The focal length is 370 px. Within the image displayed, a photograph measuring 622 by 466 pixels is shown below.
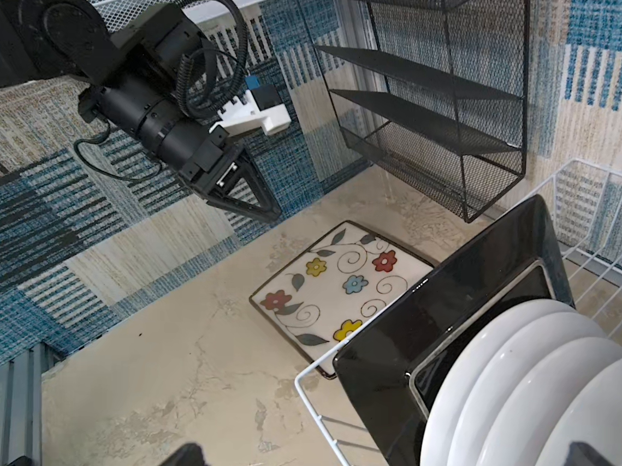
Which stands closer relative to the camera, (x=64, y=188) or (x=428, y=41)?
(x=428, y=41)

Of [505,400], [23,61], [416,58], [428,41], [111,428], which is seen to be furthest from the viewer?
[416,58]

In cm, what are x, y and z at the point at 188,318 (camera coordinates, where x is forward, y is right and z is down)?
(65.0, -19.2, 13.5)

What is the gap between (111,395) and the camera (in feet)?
1.919

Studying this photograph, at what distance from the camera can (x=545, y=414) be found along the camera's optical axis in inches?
7.68

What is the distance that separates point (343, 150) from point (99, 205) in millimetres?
465

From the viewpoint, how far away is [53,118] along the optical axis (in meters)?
0.618

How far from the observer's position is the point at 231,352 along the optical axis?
22.23 inches

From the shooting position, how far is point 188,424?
0.502m

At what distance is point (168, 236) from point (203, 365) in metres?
0.279

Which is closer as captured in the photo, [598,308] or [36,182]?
[598,308]

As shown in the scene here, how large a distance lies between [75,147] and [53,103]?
0.058 m

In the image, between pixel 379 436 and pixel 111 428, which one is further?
pixel 111 428

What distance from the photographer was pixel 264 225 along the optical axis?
0.835 meters

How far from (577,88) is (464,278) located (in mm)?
328

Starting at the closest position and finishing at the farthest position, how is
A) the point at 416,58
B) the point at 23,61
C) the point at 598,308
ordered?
the point at 23,61, the point at 598,308, the point at 416,58

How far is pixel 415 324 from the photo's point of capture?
0.784 ft

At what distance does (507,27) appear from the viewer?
448 millimetres

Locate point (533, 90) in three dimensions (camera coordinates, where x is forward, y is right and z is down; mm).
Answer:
(461, 301, -181)

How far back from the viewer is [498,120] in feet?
1.607

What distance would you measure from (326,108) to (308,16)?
15.5 centimetres

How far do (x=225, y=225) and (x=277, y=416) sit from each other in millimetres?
424

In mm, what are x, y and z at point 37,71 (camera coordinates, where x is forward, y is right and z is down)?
(356, -212, -120)
